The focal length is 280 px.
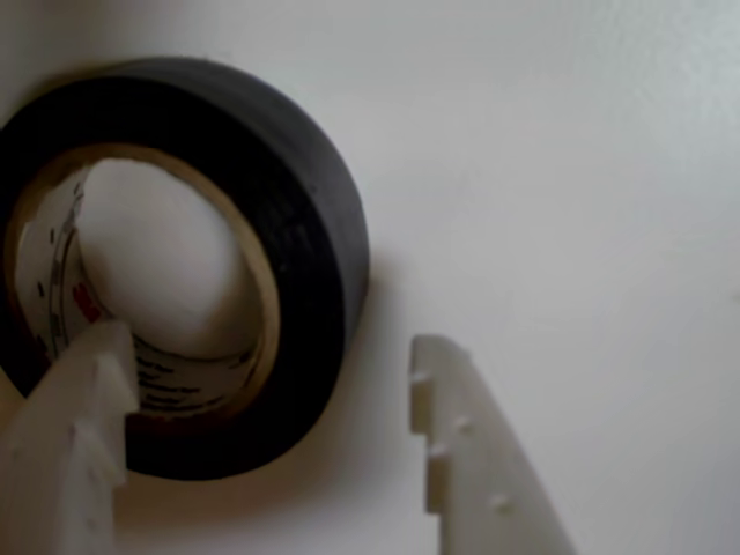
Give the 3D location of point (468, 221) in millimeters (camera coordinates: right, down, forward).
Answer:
(34, -18, 92)

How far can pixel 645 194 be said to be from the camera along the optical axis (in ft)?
0.285

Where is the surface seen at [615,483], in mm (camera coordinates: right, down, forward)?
(105, 85, 115)

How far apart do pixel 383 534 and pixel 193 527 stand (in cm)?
8.7

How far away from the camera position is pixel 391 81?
83 millimetres

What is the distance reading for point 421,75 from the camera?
0.270 ft

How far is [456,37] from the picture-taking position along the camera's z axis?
0.079 m

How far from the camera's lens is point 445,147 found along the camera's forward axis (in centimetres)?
8.7

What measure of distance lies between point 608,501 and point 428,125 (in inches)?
6.55

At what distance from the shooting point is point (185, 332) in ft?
0.359

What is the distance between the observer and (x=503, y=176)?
8.8 cm

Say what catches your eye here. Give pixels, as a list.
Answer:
- black tape roll [288,231]

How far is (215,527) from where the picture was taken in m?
0.130

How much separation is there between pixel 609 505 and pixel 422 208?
0.488ft

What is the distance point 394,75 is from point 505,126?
3.6cm
